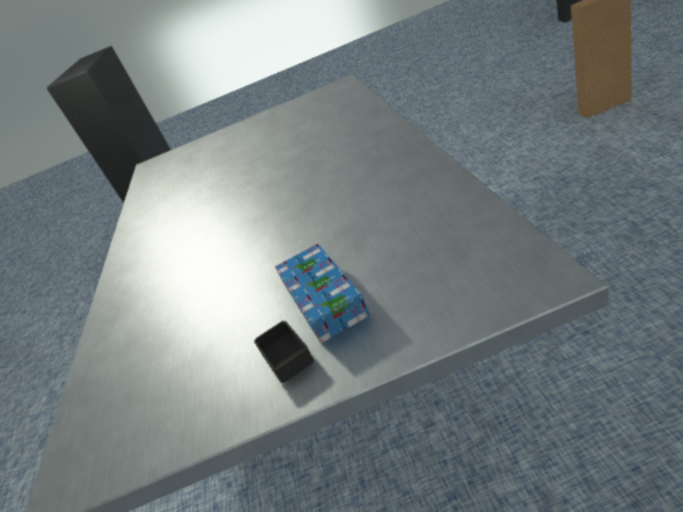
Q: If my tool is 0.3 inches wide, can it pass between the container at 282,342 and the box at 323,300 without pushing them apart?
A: Yes
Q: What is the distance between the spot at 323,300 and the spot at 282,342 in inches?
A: 3.0
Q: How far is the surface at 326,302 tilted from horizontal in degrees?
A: 0
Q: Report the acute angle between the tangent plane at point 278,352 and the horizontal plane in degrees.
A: 0
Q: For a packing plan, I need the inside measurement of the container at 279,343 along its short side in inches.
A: 1.6
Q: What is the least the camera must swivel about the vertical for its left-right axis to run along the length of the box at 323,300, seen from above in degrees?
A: 66
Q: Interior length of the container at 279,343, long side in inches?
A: 2.6
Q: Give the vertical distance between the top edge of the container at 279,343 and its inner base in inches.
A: 0.8
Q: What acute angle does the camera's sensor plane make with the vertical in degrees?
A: 33
